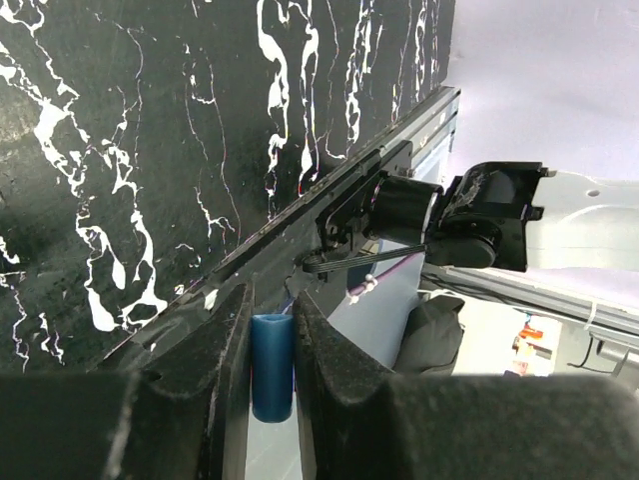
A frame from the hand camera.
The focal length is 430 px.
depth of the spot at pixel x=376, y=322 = 57.8 centimetres
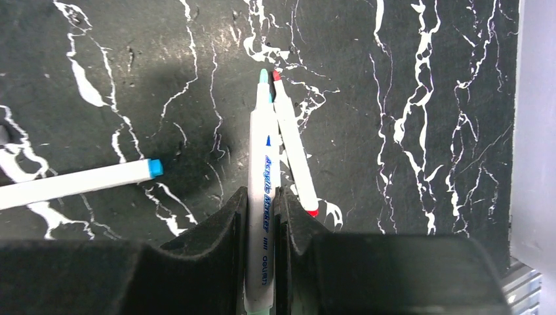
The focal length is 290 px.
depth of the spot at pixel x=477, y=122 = 27.0 centimetres
